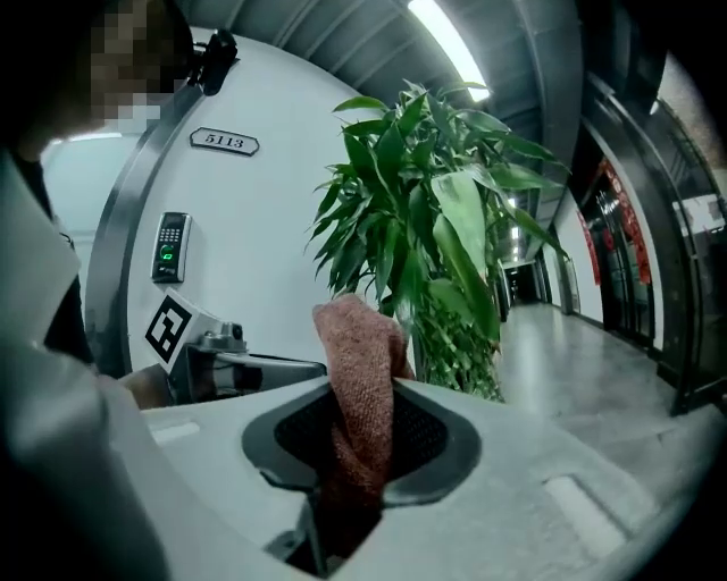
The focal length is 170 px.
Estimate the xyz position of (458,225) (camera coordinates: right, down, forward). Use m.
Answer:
(0.089, -0.064, 0.148)

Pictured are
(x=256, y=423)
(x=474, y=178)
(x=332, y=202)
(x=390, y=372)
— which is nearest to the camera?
(x=256, y=423)

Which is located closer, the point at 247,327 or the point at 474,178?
the point at 474,178

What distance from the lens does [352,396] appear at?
7.4 centimetres

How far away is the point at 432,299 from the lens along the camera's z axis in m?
0.36

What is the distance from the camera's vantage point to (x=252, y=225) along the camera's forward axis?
0.45 m

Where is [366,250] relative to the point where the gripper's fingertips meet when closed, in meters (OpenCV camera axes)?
(0.008, -0.124, 0.184)

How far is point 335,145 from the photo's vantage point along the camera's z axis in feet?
2.47

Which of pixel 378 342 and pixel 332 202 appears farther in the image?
pixel 332 202

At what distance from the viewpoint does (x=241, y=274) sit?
1.352 ft

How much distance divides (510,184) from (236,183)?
0.77m

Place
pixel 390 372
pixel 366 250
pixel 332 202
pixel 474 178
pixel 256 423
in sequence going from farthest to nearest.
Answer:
pixel 332 202 > pixel 366 250 > pixel 474 178 > pixel 390 372 > pixel 256 423

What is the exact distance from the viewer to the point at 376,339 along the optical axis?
0.296ft

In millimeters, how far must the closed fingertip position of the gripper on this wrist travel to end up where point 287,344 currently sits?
427

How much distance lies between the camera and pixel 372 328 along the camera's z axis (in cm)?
9.3

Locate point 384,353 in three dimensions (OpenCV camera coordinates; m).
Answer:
(0.010, 0.033, 0.087)

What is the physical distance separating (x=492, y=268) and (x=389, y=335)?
34.3 cm

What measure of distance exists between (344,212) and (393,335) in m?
0.33

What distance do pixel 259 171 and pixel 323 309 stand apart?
67.0cm

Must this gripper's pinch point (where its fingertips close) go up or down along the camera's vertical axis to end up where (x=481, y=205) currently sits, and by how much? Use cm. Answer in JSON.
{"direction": "up", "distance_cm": 14.0}

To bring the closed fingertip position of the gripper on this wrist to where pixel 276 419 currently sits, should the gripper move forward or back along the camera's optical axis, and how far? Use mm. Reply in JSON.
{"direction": "back", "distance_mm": 56}

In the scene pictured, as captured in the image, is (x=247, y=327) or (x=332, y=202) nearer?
(x=247, y=327)

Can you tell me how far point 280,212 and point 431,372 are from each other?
0.68 metres

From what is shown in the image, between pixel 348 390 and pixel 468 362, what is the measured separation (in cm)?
40.4

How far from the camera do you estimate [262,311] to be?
1.425 feet

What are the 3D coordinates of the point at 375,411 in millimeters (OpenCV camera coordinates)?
(5, 58, 72)

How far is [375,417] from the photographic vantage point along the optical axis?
0.234 ft
